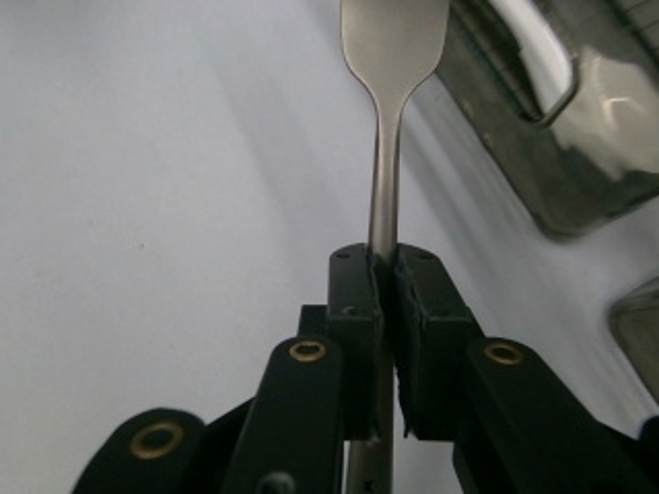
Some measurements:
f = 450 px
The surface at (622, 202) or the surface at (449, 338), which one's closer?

The surface at (449, 338).

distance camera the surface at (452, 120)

17.0cm.

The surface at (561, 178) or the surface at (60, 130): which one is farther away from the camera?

The surface at (60, 130).

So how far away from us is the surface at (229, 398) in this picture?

14.8cm.

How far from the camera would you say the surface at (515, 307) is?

15.2cm.

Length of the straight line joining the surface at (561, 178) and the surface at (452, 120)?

5.0cm.

